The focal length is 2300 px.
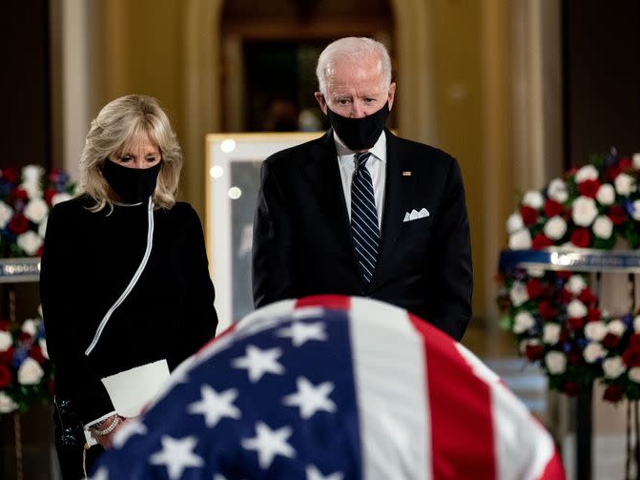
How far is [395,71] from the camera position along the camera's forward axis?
2421 cm

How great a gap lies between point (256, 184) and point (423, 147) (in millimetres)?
3093

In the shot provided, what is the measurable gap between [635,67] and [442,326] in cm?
831

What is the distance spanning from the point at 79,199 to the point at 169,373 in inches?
20.0

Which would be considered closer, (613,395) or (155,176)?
(155,176)

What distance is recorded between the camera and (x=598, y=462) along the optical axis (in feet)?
45.3

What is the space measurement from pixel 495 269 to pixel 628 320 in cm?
1154

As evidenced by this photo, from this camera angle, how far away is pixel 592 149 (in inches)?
542

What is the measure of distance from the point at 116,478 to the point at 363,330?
1.51 ft

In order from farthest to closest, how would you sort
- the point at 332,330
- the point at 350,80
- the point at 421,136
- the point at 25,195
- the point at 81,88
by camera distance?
the point at 421,136 → the point at 81,88 → the point at 25,195 → the point at 350,80 → the point at 332,330

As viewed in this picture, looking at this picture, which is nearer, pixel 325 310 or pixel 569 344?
pixel 325 310

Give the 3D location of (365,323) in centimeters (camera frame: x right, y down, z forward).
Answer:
(7, 13, 350)

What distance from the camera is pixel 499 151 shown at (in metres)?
21.8

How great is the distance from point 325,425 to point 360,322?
0.82 ft

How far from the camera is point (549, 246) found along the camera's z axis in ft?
36.4

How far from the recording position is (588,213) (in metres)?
10.8

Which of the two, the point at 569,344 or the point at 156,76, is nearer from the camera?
the point at 569,344

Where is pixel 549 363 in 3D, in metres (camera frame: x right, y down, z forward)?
(1.12, 0.60, 11.23)

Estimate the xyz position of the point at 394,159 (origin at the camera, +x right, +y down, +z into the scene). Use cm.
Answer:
(19, -21, 599)

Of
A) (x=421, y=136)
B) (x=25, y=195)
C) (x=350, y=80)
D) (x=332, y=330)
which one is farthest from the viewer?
(x=421, y=136)

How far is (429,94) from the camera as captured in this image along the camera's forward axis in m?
23.6

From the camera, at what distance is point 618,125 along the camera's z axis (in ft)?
44.9

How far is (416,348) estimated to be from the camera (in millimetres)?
3431
